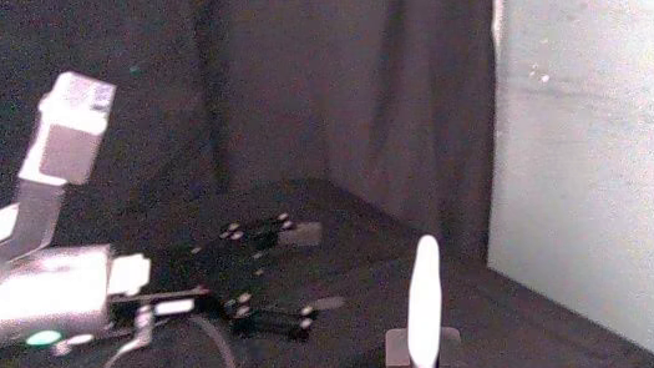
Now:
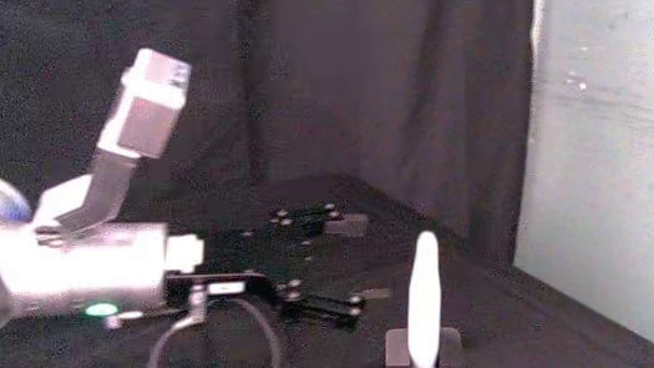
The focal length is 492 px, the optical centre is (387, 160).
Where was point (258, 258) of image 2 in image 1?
[207, 275]
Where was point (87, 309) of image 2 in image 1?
[28, 339]
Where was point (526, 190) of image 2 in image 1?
[496, 183]
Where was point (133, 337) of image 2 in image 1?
[91, 358]
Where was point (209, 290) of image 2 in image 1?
[157, 310]
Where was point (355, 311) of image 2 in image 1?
[307, 322]
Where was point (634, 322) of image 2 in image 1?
[605, 308]
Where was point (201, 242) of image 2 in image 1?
[147, 262]
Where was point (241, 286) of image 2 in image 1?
[189, 304]
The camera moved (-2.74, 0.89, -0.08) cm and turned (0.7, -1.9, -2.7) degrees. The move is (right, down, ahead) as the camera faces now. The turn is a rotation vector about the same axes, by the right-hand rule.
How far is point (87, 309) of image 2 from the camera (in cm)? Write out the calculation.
Match in image 1: (28, 339)
Lens distortion: small
Without the rotation = (28, 339) rotated by (-0.7, 1.9, 2.7) degrees = (43, 325)
Shift in x = 43 − 87 = -44 px
Pixels from centre = 43 − 387 = -344 px
Depth = (focal length × move right − pixels from centre × move ahead) / shift = (492 × (-2.74) − (-344) × (-0.08)) / (-44) = (-1348.08 − 27.52) / (-44) = -1375.6 / (-44) = 31.3 cm
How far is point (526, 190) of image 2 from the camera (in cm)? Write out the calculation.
Match in image 1: (496, 183)
Lens distortion: small
Without the rotation = (496, 183) rotated by (-0.7, 1.9, 2.7) degrees = (512, 195)
Shift in x = 512 − 526 = -14 px
Pixels from centre = 512 − 387 = 125 px
Depth = (focal length × move right − pixels from centre × move ahead) / shift = (492 × (-2.74) − 125 × (-0.08)) / (-14) = (-1348.08 − (-10)) / (-14) = -1338.08 / (-14) = 95.6 cm
